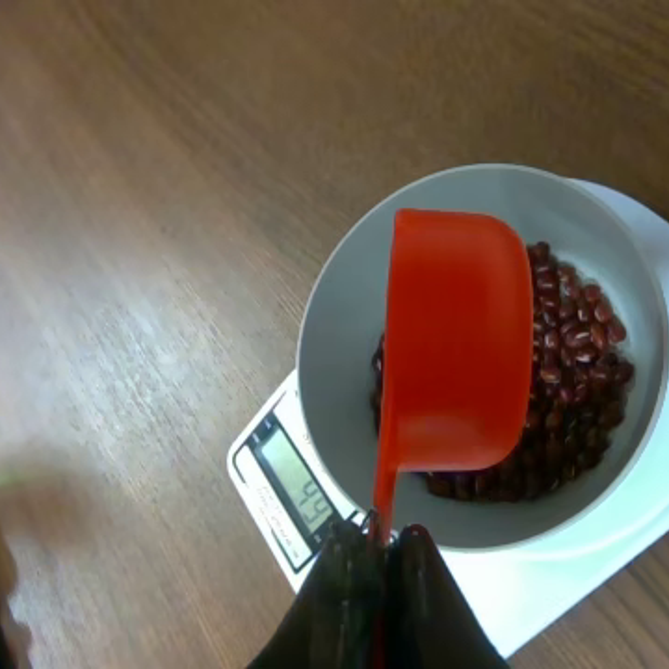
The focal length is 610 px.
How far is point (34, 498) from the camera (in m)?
0.40
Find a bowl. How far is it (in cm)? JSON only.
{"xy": [526, 196], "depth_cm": 19.7}
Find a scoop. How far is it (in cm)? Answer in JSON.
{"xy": [459, 275], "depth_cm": 10.5}
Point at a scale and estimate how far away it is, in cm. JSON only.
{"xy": [547, 573], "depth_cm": 21.9}
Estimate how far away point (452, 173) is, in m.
0.20
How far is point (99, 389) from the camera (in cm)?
38.7
